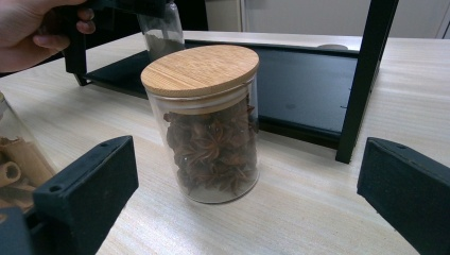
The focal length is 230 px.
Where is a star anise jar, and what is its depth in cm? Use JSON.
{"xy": [198, 82], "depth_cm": 11.4}
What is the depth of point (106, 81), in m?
0.334
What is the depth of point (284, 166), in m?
0.182
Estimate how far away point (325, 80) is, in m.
0.268
